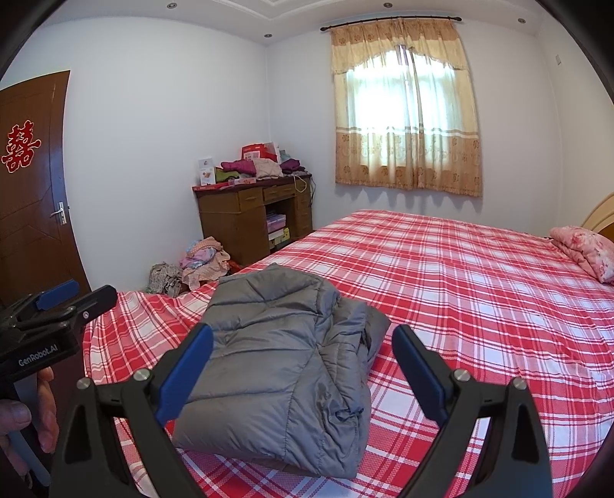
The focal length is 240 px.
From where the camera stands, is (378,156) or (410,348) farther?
(378,156)

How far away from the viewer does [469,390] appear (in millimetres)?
60

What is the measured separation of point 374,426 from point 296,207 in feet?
7.769

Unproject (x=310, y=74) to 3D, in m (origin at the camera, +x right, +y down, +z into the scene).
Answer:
(0.139, -2.206, 2.119)

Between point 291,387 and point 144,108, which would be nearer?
point 291,387

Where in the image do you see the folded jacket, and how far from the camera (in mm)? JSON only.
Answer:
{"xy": [276, 364], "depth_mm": 252}

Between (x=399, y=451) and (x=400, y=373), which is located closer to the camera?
(x=399, y=451)

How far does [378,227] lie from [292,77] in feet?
7.999

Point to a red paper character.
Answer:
[19, 148]

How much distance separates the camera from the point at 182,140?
1.771 metres

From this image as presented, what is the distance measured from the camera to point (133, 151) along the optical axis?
1.417 meters

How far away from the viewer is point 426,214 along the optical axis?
207.4 cm

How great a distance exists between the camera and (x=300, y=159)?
2618mm

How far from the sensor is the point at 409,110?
1.701 meters

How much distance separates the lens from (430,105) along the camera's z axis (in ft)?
5.189

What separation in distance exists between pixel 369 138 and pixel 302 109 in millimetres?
927

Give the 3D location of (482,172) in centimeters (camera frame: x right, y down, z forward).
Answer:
(171.8, -83.1, 157.6)

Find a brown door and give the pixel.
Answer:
[35,199]

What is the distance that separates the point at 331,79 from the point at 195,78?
1.474 metres

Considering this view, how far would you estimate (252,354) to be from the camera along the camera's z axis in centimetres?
27.0
